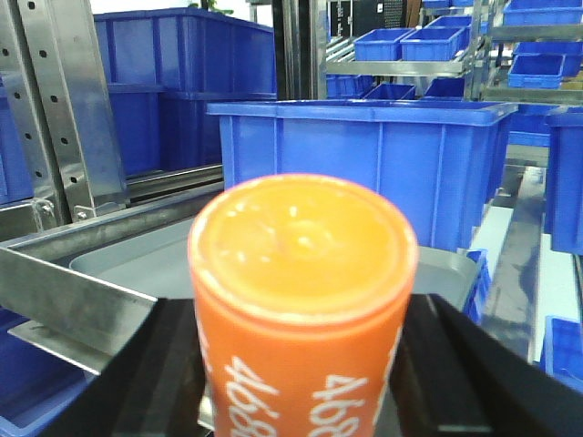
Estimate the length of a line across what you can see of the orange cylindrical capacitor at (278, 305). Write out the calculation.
Actual size ≈ 4.1 cm
Edges: (195, 305), (407, 305)
Apparent size = 407 - 195 = 212 px
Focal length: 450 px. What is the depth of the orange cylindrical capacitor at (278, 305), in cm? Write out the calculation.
Depth = focal length · actual size / apparent size = 450 · 4.1 / 212 = 8.7 cm
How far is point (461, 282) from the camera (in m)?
0.460
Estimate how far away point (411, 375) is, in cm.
8.5
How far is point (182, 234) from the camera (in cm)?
58.1
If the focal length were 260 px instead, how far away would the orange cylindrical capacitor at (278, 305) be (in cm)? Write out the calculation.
Depth = focal length · actual size / apparent size = 260 · 4.1 / 212 = 5.0 cm
